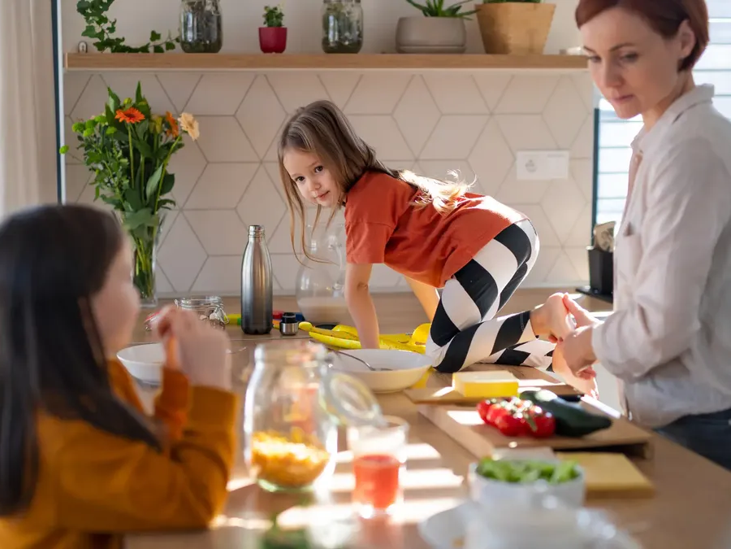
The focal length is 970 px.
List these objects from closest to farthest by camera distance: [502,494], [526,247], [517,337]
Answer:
1. [502,494]
2. [517,337]
3. [526,247]

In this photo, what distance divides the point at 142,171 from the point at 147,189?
0.06 m

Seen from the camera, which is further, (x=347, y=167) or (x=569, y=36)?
(x=569, y=36)

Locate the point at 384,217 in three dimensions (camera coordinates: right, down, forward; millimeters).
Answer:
(46, -138, 2356)

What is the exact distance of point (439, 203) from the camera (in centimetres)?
241

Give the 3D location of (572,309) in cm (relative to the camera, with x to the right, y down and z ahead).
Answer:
(38, 6, 179)

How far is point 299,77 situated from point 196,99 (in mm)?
319

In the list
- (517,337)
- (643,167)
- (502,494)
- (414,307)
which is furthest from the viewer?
(414,307)

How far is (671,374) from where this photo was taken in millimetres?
1411

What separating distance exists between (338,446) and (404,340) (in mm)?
971

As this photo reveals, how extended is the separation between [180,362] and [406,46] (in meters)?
1.89

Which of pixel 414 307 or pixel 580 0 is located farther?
pixel 414 307

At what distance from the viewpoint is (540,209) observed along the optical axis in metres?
3.11

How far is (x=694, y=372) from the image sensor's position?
1385 millimetres

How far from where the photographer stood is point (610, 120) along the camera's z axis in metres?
3.16

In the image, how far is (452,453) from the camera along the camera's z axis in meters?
1.32

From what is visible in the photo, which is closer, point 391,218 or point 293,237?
point 391,218

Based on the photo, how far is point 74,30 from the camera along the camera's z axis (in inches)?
110

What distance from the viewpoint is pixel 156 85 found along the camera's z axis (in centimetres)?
287

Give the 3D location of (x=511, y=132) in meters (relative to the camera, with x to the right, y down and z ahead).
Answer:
(0.46, -0.45, 3.08)

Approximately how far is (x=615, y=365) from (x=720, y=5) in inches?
84.2

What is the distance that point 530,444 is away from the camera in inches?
50.0

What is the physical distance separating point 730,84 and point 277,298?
5.33 ft
